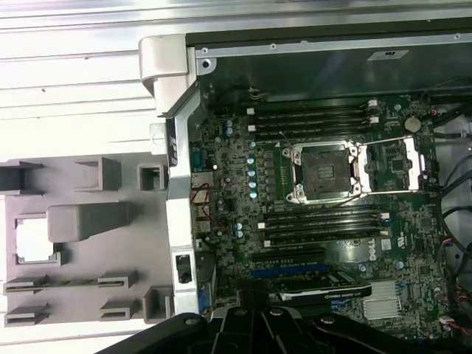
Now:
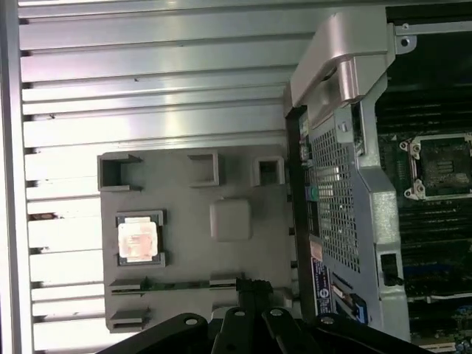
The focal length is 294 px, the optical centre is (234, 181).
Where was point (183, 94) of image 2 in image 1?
[86, 104]
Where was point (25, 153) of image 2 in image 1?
out of view
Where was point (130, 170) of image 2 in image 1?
[34, 175]
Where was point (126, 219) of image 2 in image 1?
[24, 221]
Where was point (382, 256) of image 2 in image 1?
[177, 256]
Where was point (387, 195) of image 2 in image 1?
[183, 202]
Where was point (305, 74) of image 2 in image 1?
hidden
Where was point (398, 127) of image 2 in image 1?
[282, 134]
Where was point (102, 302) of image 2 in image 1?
[5, 298]
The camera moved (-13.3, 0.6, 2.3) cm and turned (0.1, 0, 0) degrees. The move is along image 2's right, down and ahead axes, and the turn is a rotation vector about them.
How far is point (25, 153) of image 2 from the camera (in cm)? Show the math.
In image 1: out of view, so can't triangulate
Depth ≈ 34.8 cm
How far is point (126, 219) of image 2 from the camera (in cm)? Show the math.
In image 1: (24, 221)
Lens distortion: small
Without the rotation = (24, 221) rotated by (-0.1, 0, 0) degrees = (24, 222)
Shift in x = 24 - 126 = -102 px
Pixels from centre = 24 - 234 = -210 px
Depth = (focal length × move right - pixels from centre × move ahead) / shift = (294 × (-13.3) - (-210) × 2.3) / (-102) = (-3910.2 - (-483)) / (-102) = -3427.2 / (-102) = 33.6 cm
